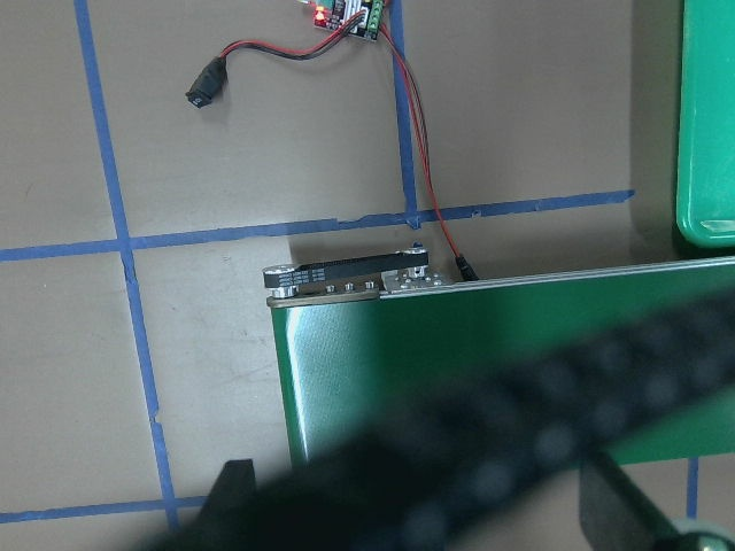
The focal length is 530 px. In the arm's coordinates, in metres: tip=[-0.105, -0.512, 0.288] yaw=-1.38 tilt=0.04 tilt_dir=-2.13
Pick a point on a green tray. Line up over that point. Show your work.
Green tray: pixel (705, 198)
Where the gripper would land: (410, 460)
Offset right in the image ~ 0.271 m
Offset up in the image ~ 0.078 m
Image right, in the arm's axes = (cos(yaw), sin(yaw)) = (cos(-1.38), sin(-1.38)) = (0.190, -0.982)
Image up, in the arm's axes = (-sin(yaw), cos(yaw)) = (0.982, 0.190)
Move = offset right * image right + offset up * image up = 0.271 * (0.190, -0.982) + 0.078 * (0.982, 0.190) = (0.128, -0.251) m
Goal = tip + move = (-0.105, -0.512) + (0.128, -0.251) = (0.023, -0.763) m
Distance to move = sqrt(0.128**2 + (-0.251)**2) = 0.282 m
Lined up already (within 0.02 m)? 0.282 >= 0.02, so no
